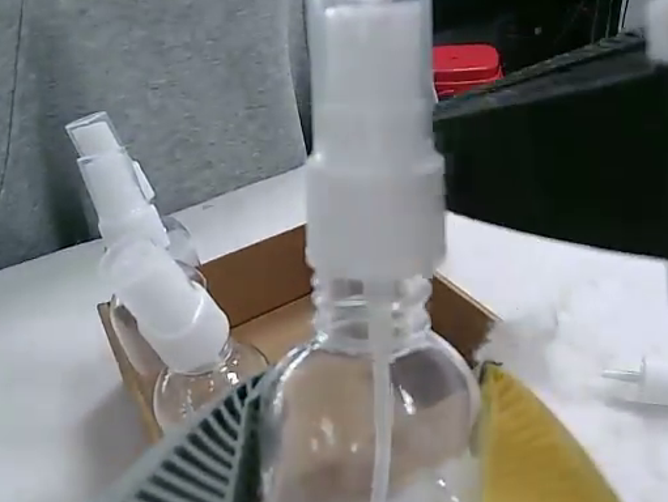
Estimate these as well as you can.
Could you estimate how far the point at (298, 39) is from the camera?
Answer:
19.7 inches.
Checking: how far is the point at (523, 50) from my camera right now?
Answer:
86.7 inches.
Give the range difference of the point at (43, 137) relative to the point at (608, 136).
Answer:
14.3 inches.
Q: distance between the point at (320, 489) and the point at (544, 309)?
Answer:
10.9 inches.
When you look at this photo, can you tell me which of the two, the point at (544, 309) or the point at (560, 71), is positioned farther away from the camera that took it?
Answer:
The point at (544, 309).
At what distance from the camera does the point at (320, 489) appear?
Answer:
4.0 inches.
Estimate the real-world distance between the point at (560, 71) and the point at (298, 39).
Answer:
17.6 inches.
